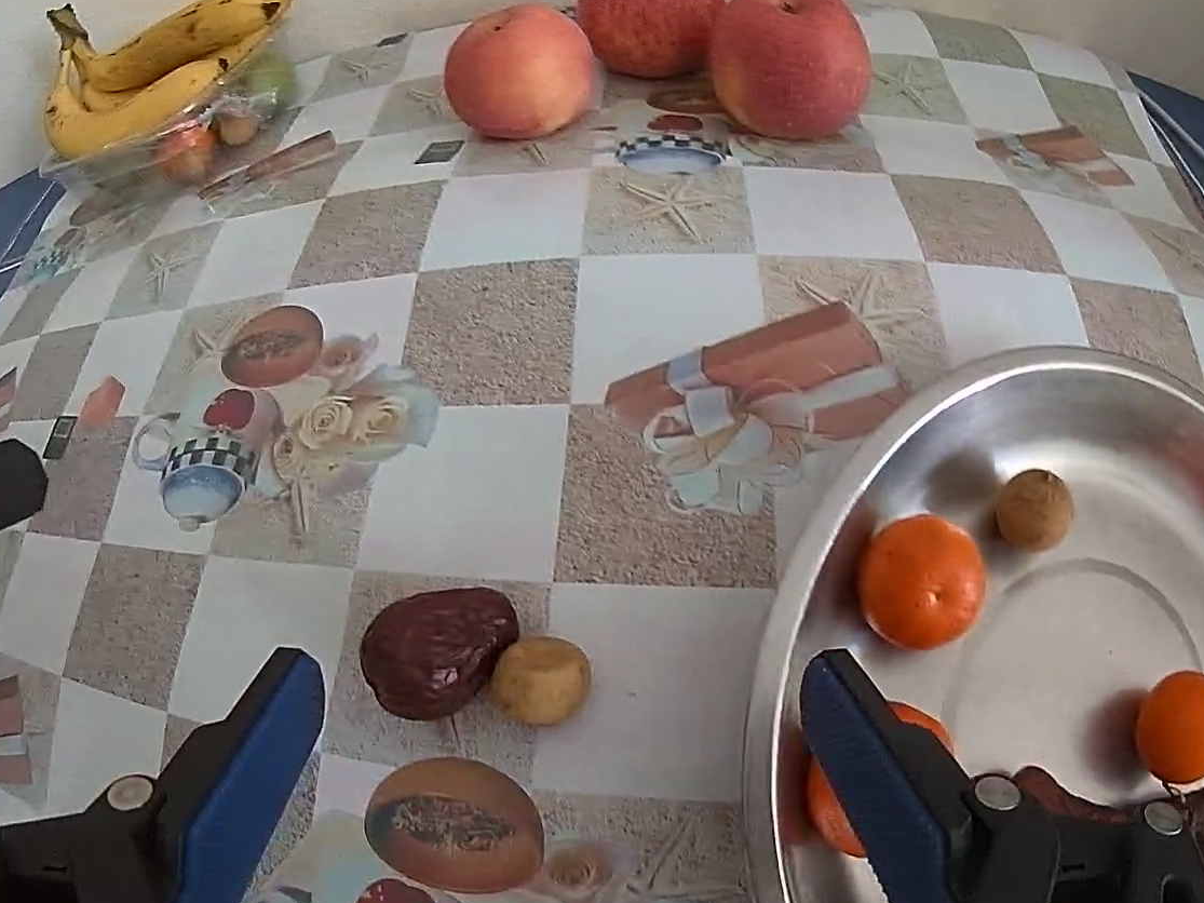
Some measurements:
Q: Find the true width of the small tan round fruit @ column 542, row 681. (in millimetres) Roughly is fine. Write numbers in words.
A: twenty-four millimetres
